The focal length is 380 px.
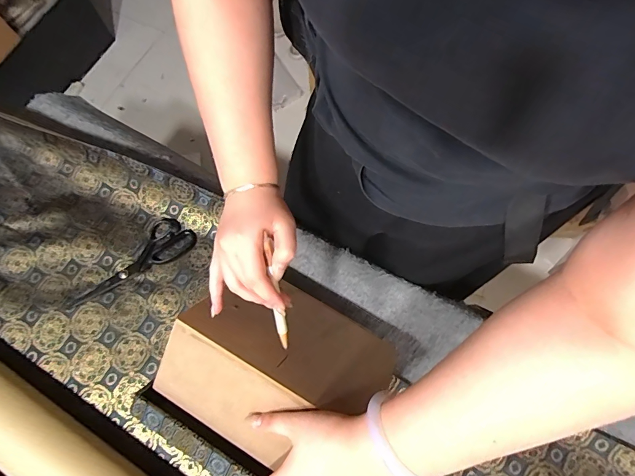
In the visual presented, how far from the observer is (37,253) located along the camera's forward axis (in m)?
0.69

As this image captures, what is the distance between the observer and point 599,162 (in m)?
0.19

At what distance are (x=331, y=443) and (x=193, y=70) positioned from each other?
0.39m

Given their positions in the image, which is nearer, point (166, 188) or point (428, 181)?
point (428, 181)

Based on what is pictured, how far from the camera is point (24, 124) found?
0.71 meters

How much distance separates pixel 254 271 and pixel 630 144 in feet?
1.00

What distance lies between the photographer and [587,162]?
0.650ft

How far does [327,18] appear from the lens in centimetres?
23.8

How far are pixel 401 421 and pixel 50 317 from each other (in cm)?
63.7

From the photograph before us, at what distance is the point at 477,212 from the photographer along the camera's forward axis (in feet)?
1.20

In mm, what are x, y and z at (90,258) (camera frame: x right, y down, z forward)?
(-419, 37, 692)

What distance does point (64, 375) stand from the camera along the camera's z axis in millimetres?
625

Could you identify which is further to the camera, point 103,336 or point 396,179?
point 103,336

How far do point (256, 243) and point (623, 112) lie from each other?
30.1cm

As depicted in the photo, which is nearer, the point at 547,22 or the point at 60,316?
the point at 547,22

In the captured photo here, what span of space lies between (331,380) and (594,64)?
38.1cm

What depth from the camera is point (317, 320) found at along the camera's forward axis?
1.761 ft

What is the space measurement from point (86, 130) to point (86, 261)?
0.962ft

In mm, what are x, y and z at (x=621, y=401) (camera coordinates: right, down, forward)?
(196, 106, 243)

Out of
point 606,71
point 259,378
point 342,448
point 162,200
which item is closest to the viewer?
point 606,71

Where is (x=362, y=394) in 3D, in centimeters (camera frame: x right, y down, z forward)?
(5.3, 18.1, 43.5)

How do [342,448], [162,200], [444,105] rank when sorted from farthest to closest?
[162,200] → [342,448] → [444,105]

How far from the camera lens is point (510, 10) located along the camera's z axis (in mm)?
167
